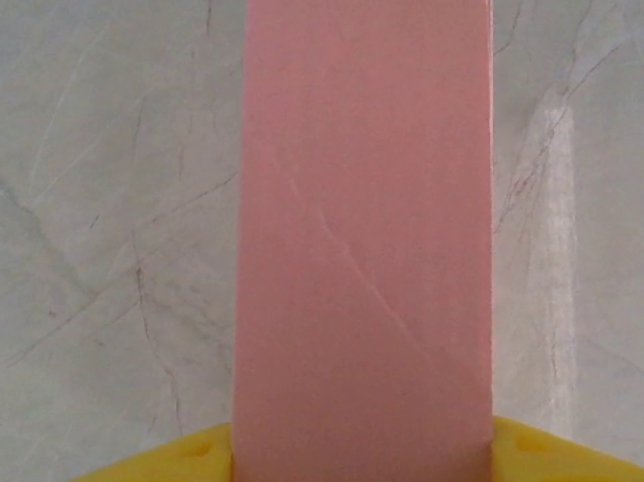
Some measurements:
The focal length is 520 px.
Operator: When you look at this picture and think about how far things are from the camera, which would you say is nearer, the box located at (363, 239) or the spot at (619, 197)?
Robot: The box located at (363, 239).
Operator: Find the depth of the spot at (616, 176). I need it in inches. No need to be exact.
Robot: 7 inches.
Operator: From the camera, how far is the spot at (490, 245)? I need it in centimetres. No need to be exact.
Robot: 8 centimetres.
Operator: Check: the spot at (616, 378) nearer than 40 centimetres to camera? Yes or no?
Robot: Yes.
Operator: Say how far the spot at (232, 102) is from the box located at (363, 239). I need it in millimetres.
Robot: 125 millimetres.
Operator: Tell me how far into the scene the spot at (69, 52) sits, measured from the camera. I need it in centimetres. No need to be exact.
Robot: 19 centimetres.
